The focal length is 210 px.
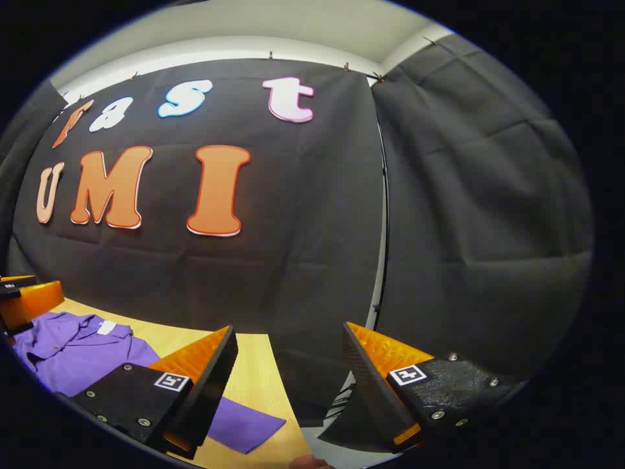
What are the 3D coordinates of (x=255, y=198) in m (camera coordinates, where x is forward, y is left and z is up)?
(0.596, 0.167, 0.121)

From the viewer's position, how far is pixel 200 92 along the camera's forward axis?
50.3 cm

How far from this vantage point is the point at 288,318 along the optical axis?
671mm

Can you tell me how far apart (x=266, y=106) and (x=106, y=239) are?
29.54 inches

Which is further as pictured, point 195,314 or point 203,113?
point 195,314

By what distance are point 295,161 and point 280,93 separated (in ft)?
1.040

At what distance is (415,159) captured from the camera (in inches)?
23.54

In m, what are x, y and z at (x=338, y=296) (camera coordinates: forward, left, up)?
(0.682, -0.092, -0.238)

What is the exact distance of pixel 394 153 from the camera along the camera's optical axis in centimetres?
67.0

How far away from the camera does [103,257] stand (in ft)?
1.445

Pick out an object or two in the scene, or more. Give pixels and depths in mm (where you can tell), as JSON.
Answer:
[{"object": "table", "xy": [254, 365], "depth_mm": 440}, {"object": "garment", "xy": [78, 352]}]

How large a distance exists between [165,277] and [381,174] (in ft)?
2.696

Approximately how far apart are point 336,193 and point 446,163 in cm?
37.9

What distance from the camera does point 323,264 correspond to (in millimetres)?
676

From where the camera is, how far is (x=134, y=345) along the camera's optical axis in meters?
0.340

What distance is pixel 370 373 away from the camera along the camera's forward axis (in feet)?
0.252

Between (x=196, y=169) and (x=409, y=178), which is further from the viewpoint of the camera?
(x=409, y=178)
